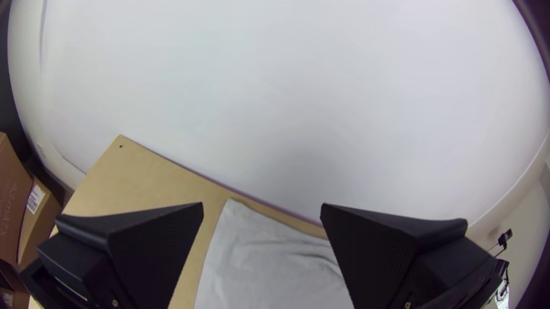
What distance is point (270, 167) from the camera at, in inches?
That's 14.7 in.
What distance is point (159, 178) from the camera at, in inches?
That's 13.5 in.
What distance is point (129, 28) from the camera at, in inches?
That's 8.0 in.
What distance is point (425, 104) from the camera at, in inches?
That's 9.4 in.
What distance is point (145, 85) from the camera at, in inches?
That's 10.8 in.
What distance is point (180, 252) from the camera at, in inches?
That's 3.0 in.
